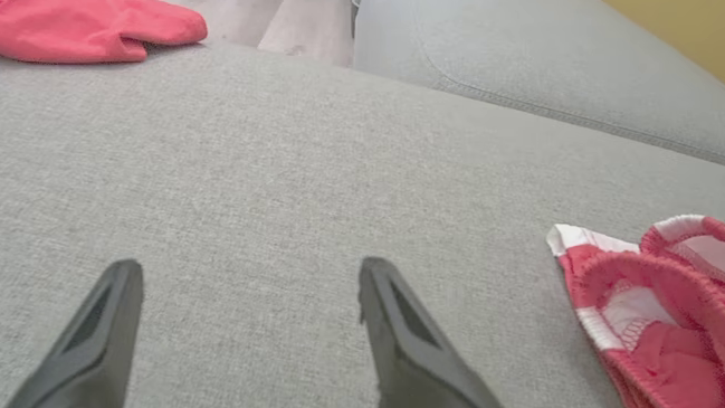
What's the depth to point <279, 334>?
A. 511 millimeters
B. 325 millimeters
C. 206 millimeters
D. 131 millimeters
C.

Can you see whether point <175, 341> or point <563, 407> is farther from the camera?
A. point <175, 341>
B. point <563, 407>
B.

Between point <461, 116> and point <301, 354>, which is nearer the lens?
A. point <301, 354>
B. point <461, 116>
A.

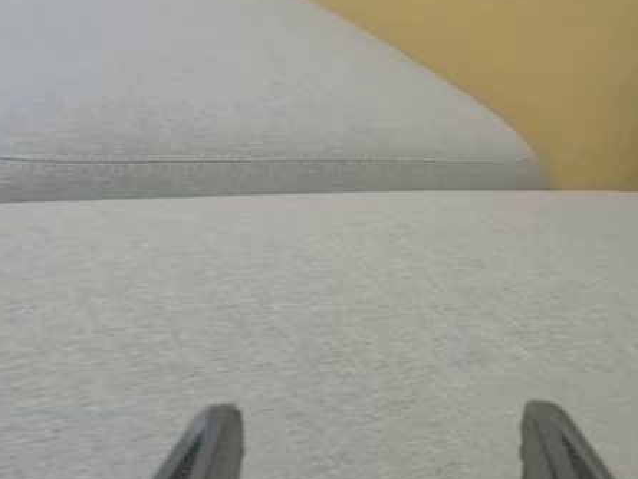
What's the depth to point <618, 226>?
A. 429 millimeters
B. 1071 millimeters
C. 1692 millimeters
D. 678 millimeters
A.

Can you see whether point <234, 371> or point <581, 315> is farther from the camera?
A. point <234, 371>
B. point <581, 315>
B.

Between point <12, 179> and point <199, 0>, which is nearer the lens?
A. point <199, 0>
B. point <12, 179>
B.

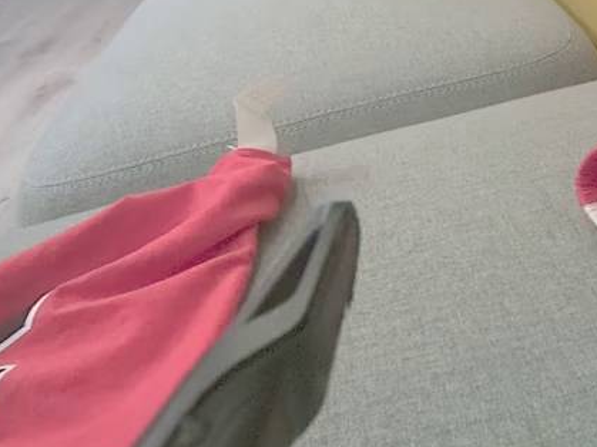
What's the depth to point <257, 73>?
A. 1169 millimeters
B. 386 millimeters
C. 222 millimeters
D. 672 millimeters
D.

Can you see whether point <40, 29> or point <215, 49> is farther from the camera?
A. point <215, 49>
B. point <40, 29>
B.

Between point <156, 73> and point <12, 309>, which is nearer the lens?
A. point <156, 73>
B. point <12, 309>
B.

